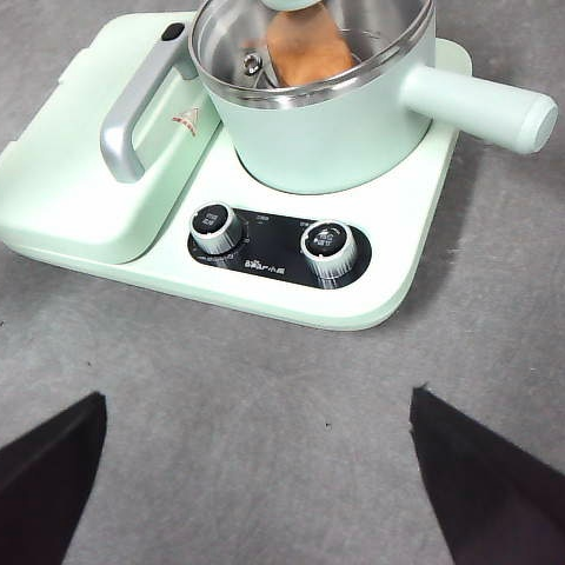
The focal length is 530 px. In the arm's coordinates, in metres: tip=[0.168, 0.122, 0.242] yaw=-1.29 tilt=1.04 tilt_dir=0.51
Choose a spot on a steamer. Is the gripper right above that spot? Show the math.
Steamer: pixel (325, 131)
Going straight down, the gripper lands at: (401, 560)
Offset right in the image ≈ 0.005 m (measured parallel to the ground, though from here the point appears left of the landing spot)
Offset up in the image ≈ 0.216 m
Image right, in the arm's axes = (cos(yaw), sin(yaw)) = (cos(-1.29), sin(-1.29)) = (0.277, -0.961)
Image up, in the arm's axes = (-sin(yaw), cos(yaw)) = (0.961, 0.277)
Move = offset right · image right + offset up · image up = 0.005 · (0.277, -0.961) + 0.216 · (0.961, 0.277) = (0.209, 0.055) m
Target = tip + move = (0.168, 0.122) + (0.209, 0.055) = (0.377, 0.177) m
Distance to move = √(0.209² + 0.055²) = 0.216 m
Lined up (within 0.02 m)? 0.216 ≥ 0.02, so no
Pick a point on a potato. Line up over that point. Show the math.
Potato: pixel (307, 50)
Going straight down, the gripper lands at: (401, 560)
Offset right in the image ≈ 0.004 m
Offset up in the image ≈ 0.262 m
Image right, in the arm's axes = (cos(yaw), sin(yaw)) = (cos(-1.29), sin(-1.29)) = (0.277, -0.961)
Image up, in the arm's axes = (-sin(yaw), cos(yaw)) = (0.961, 0.277)
Move = offset right · image right + offset up · image up = 0.004 · (0.277, -0.961) + 0.262 · (0.961, 0.277) = (0.253, 0.069) m
Target = tip + move = (0.168, 0.122) + (0.253, 0.069) = (0.421, 0.191) m
Distance to move = √(0.253² + 0.069²) = 0.262 m
Lined up to begin with (within 0.02 m)? 0.262 ≥ 0.02, so no
